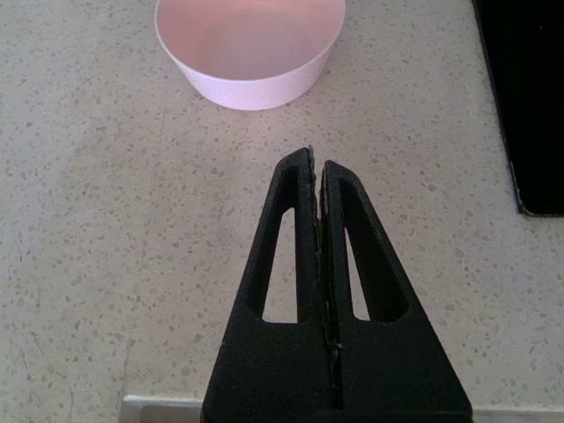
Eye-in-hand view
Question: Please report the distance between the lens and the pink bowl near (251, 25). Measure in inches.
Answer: 14.2 in

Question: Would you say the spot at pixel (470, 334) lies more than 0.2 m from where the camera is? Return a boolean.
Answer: true

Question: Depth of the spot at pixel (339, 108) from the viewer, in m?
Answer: 0.338 m

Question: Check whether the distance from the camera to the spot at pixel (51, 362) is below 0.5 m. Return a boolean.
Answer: true

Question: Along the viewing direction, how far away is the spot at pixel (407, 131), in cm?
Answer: 32.9 cm

